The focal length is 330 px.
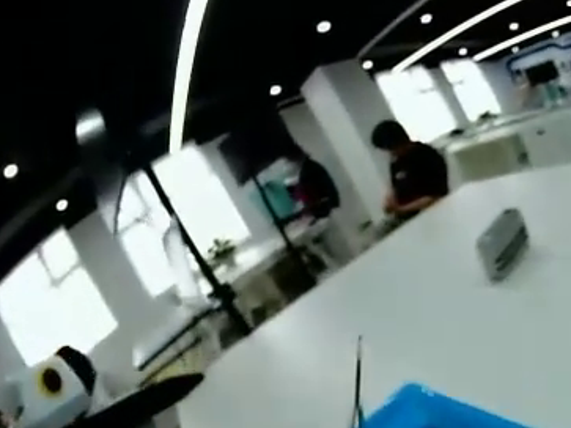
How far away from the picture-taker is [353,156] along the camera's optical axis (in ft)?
13.203

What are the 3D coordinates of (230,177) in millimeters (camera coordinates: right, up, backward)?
(-724, 499, -4332)

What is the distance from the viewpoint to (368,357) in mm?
406

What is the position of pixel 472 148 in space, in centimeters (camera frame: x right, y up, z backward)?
(165.1, 68.4, -268.5)

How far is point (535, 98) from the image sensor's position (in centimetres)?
381.1

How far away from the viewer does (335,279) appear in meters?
0.846

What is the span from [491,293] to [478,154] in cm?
279.8

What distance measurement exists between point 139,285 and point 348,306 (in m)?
3.684

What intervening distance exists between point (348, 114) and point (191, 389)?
3839 mm

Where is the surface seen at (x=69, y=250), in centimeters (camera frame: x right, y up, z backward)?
(-271.2, -26.2, -353.4)

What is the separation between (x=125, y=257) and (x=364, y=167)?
307.6 centimetres

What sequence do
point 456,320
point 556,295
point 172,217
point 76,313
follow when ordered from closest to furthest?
point 556,295
point 456,320
point 172,217
point 76,313

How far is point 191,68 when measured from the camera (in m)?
2.469

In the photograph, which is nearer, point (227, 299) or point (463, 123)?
point (227, 299)

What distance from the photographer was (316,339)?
1.820 feet

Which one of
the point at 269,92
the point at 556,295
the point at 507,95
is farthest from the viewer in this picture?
the point at 507,95

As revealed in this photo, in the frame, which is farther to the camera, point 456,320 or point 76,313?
point 76,313

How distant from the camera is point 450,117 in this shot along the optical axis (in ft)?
17.215

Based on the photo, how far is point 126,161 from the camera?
0.695 metres

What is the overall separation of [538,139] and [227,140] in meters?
2.235

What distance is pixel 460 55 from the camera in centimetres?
544.0

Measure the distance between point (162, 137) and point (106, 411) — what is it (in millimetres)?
4178

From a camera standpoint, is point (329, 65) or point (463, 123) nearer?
point (329, 65)
